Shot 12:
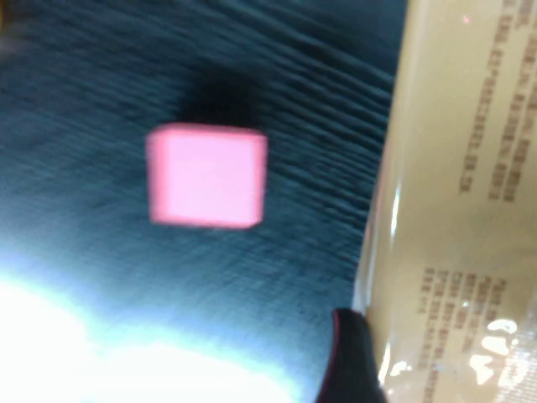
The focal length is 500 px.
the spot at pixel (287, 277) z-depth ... 25.0 centimeters.
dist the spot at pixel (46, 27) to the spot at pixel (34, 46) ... 1.0 centimeters.
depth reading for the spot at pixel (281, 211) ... 23.8 centimeters.
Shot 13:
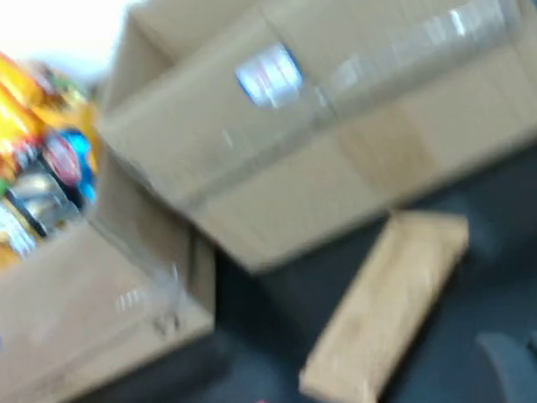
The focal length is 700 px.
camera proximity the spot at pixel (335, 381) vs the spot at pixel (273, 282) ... The spot at pixel (335, 381).
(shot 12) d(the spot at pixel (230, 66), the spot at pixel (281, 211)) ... 7.0 centimeters.
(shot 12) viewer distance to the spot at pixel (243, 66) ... 21.7 centimeters.
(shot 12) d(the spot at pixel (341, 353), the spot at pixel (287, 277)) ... 15.6 centimeters.
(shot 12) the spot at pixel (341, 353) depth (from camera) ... 9.4 centimeters.
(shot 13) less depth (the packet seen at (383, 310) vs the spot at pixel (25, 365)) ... The packet seen at (383, 310).
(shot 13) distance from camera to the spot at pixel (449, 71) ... 43.4 centimeters.
